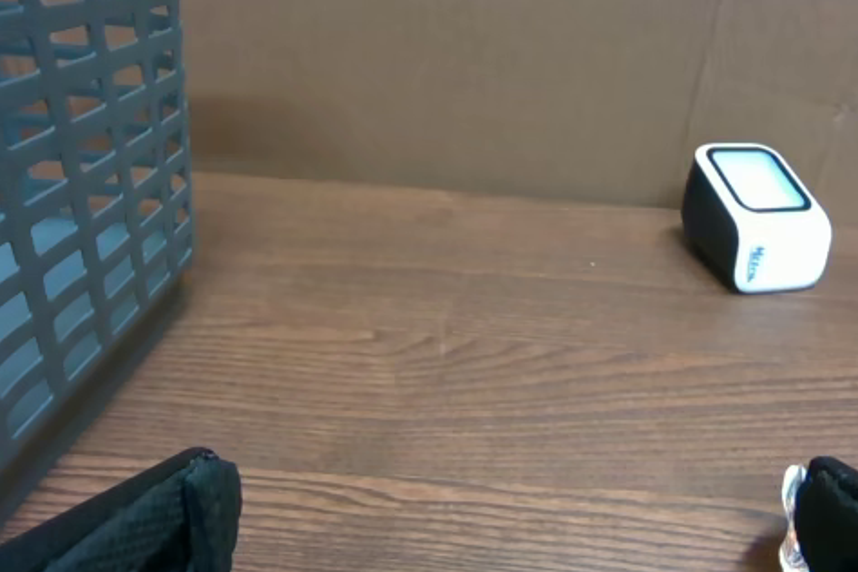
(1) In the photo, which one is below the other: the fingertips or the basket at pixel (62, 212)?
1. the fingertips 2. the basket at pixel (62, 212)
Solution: 1
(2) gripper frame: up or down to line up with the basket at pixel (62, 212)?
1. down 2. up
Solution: 1
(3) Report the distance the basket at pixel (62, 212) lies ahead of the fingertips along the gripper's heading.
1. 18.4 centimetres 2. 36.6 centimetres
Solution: 1
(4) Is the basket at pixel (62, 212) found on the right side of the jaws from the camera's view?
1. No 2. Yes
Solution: 1
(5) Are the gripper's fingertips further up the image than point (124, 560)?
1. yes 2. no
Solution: 1
